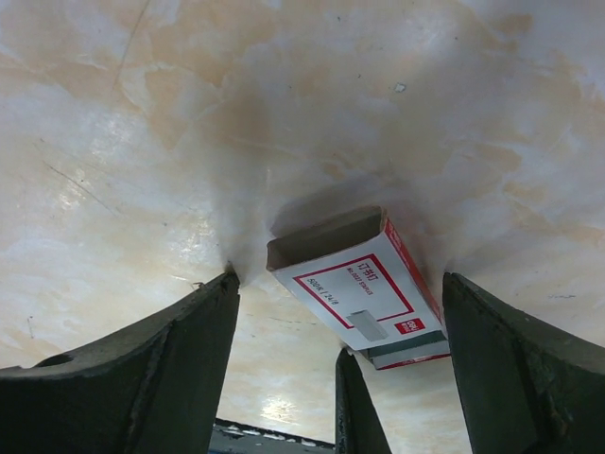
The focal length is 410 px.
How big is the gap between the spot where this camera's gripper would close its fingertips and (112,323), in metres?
0.102

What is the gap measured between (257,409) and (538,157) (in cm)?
23.1

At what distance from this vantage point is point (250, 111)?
9.9cm

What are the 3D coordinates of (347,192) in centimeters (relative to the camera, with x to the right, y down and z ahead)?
(1.3, -1.0, 11.7)

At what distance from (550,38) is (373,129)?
42mm

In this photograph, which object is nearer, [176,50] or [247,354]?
[176,50]

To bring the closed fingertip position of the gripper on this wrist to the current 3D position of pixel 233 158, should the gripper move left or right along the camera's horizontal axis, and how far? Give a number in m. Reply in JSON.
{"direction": "left", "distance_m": 0.031}

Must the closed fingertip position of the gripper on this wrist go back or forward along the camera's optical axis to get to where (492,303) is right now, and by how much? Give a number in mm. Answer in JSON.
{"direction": "back", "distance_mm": 44}

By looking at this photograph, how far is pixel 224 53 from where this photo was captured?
0.088m

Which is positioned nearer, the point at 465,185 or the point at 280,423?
the point at 465,185

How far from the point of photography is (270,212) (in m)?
0.125

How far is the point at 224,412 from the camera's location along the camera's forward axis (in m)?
0.274

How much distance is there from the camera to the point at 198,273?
151mm

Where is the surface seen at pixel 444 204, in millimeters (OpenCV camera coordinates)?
(43, -7, 119)

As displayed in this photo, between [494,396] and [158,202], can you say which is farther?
[158,202]

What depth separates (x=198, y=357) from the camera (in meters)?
0.109

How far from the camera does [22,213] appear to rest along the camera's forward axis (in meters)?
0.130

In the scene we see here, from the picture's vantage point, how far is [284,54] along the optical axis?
8.8cm

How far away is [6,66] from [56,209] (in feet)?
0.151

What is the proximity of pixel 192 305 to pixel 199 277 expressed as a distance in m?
0.044

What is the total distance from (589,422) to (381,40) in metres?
0.078

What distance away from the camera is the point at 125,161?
0.112 meters

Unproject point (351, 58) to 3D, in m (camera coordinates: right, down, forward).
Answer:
(0.011, -0.036, 0.087)

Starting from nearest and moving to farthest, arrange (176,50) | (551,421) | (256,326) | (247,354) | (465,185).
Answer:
(551,421), (176,50), (465,185), (256,326), (247,354)

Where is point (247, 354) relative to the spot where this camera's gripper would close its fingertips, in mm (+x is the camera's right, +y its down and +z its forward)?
(-40, 43, 54)

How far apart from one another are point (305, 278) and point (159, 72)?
68mm

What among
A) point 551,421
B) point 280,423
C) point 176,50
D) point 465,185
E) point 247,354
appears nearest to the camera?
point 551,421
